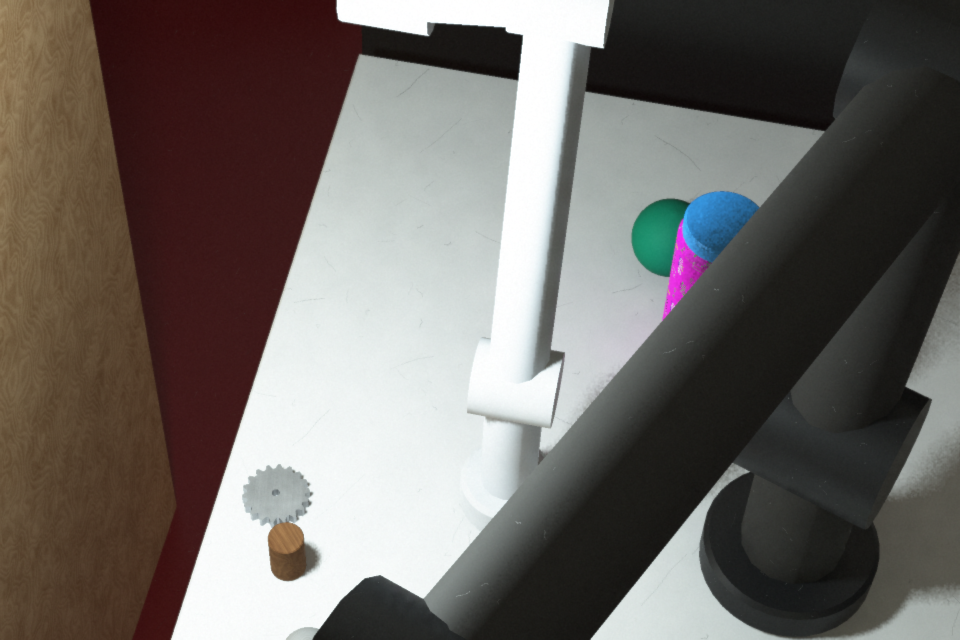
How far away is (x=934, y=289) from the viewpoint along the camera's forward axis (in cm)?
127.9

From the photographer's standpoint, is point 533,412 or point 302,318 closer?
point 533,412

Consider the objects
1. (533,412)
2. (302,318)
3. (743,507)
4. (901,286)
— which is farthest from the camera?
(302,318)

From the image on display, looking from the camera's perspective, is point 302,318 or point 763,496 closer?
point 763,496

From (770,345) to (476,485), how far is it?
520 mm

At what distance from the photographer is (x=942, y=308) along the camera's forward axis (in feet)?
5.619

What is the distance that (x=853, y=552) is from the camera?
1.528 m

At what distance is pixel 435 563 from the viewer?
155.1 centimetres

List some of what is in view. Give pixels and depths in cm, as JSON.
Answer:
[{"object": "cylinder", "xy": [287, 551], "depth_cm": 150.3}]

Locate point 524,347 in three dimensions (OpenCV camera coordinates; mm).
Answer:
(31, 19, 1406)

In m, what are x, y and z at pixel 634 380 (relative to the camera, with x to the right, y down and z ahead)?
(0.081, 0.032, 1.058)

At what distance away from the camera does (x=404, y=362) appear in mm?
1662

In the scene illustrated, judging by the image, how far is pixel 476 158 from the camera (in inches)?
70.72

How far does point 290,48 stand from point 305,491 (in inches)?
65.39

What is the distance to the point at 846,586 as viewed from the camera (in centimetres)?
151.0

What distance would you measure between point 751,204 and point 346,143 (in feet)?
1.338

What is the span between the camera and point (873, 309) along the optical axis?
1.284m

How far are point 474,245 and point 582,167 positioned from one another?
0.434 ft
